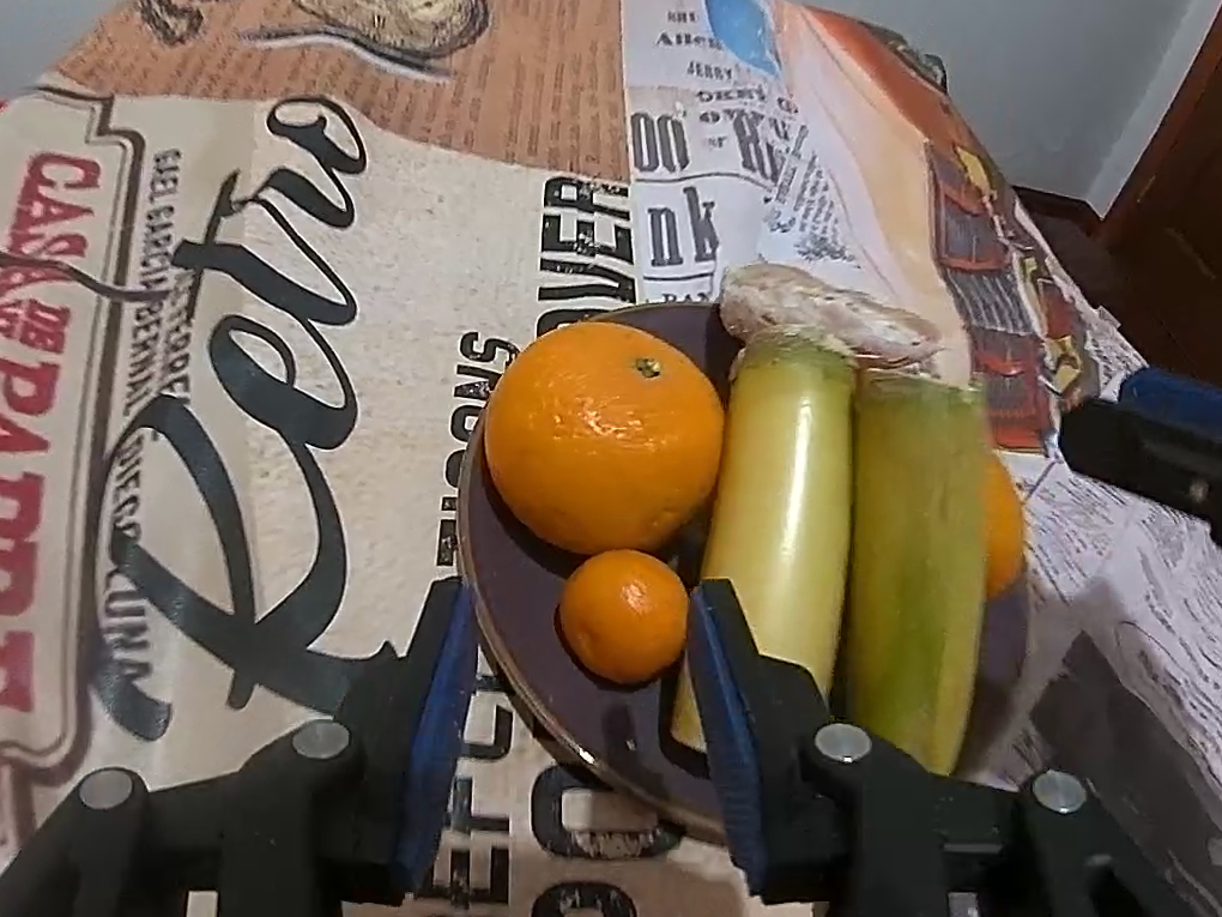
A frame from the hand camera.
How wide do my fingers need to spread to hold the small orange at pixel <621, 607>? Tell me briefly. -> Probably around 3.2 centimeters.
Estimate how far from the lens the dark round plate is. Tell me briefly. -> Close to 17.4 centimeters.
